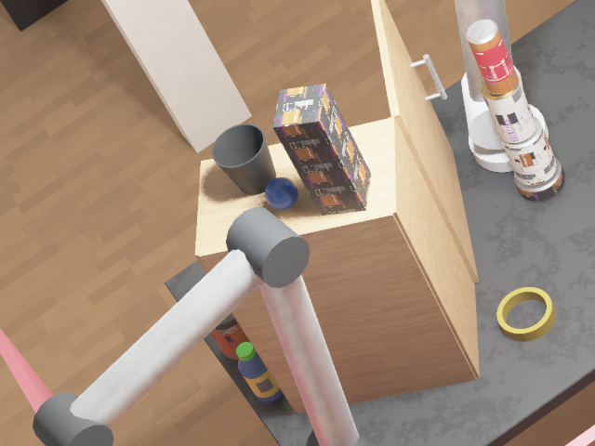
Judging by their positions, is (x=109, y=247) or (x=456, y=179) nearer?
(x=456, y=179)

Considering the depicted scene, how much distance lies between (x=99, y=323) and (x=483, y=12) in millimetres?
1827

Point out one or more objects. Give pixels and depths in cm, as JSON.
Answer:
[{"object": "ball", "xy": [281, 193], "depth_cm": 304.3}]

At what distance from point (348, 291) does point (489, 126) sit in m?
0.51

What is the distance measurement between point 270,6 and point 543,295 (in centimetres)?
217.2

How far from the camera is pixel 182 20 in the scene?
15.847 feet

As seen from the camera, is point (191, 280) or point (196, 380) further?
point (196, 380)

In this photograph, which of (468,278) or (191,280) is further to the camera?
(191,280)

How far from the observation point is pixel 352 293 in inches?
123.93

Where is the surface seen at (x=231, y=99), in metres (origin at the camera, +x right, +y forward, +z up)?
(-0.166, 5.047, 0.308)

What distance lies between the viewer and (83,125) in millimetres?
5317

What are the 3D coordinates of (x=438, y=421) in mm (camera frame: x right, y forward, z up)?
(230, 3299, -325)

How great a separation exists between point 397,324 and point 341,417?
7.75 inches

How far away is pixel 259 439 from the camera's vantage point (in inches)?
176.25

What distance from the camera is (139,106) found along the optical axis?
5.29 m

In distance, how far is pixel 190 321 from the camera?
112.59 inches

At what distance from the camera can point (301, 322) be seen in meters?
2.94

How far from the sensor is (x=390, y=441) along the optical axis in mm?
3307
